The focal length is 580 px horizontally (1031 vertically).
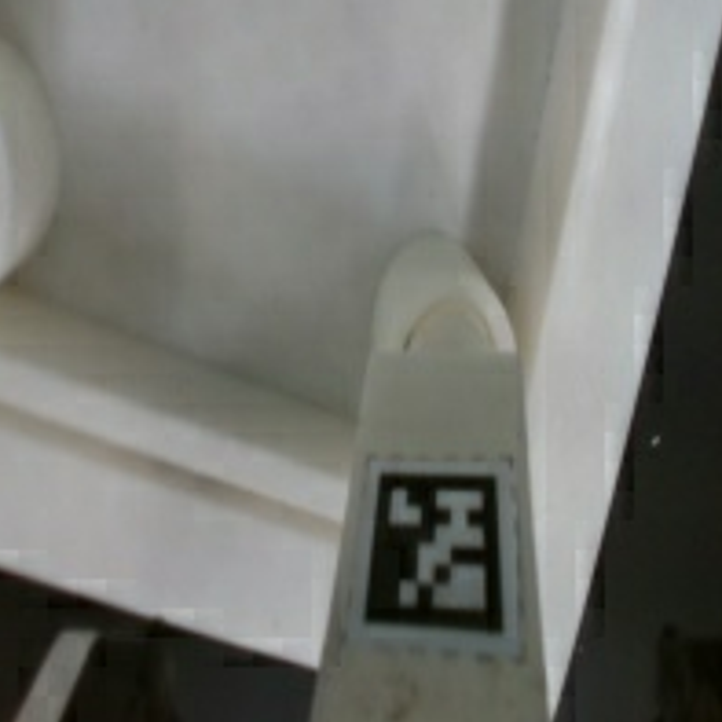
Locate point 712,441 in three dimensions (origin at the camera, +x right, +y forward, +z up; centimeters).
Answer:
(10.9, 17.7, -1.4)

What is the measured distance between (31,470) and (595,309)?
134mm

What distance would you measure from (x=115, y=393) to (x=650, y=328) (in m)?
0.126

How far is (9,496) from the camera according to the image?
5.40 inches

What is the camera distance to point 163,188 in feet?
0.494

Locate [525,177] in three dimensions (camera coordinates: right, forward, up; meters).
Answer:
(0.044, 0.155, 0.028)

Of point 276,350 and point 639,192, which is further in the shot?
point 276,350

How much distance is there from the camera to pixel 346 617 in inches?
3.36

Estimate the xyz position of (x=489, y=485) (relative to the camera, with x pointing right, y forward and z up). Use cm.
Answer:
(2.1, 9.6, -1.2)

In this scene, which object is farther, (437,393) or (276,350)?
(276,350)

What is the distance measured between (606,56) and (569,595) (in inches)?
2.96

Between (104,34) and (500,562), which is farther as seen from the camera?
(104,34)

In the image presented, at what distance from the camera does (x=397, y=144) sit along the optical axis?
15.2 cm

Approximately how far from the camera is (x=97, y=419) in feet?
0.441

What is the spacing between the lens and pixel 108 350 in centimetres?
14.7

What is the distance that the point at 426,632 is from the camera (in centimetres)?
8.2

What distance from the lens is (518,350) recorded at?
0.484 feet

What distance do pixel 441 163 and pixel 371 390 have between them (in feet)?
0.182

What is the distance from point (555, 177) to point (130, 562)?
0.115 meters

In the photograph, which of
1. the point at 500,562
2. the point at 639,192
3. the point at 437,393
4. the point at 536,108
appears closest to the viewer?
the point at 500,562

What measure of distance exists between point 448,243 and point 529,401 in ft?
0.104

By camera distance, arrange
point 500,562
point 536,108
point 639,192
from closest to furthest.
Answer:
point 500,562 < point 639,192 < point 536,108

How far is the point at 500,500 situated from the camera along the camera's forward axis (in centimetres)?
9.4
